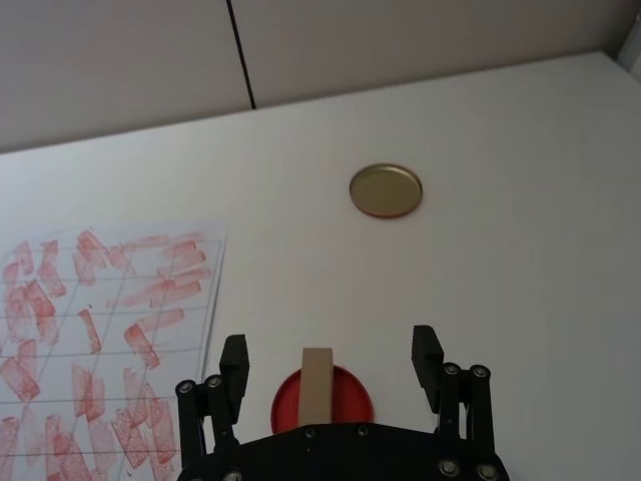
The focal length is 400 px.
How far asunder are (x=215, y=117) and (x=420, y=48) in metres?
0.232

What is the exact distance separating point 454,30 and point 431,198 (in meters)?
0.194

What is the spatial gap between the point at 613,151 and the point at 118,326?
456 mm

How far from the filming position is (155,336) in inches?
11.57

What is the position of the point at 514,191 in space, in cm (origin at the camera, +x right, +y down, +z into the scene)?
(17.1, -4.3, 34.6)

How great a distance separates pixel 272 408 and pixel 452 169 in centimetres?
25.7

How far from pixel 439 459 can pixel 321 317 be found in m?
0.192

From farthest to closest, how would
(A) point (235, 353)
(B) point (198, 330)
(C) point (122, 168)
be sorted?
(C) point (122, 168) > (B) point (198, 330) > (A) point (235, 353)

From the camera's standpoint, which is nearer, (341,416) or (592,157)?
(341,416)

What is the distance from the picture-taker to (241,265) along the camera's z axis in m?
0.324

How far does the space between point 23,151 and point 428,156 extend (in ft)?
1.430

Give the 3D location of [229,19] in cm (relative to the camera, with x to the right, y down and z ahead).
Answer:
(-8.5, -20.9, 36.9)

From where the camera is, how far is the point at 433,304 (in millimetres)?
294

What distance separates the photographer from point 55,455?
0.252 m

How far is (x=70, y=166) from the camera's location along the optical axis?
1.339 ft

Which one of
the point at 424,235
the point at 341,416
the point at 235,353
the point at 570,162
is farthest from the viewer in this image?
the point at 570,162

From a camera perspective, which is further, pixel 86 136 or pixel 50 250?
pixel 86 136

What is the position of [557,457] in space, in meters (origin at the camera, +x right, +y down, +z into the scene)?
(0.140, 0.128, 0.230)

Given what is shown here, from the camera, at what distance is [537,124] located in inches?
15.30

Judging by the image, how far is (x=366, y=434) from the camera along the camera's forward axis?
0.114 metres

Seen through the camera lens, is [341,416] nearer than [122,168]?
Yes

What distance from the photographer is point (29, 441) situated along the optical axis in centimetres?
25.8

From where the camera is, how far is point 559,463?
0.229 metres
